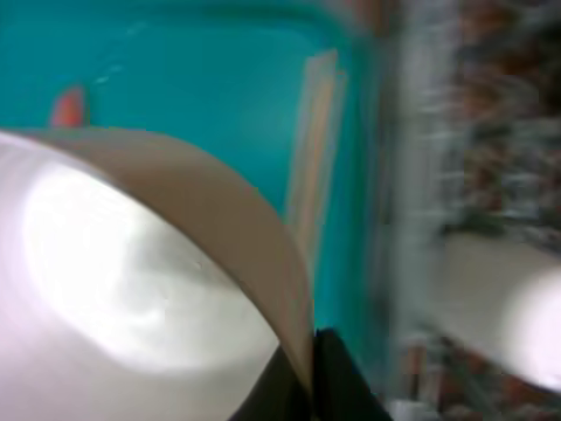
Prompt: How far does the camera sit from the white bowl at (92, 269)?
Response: Approximately 14.2 cm

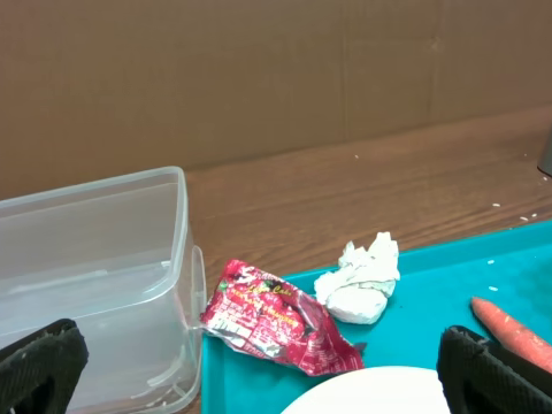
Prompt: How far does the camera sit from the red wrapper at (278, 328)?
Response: Approximately 28.0 cm

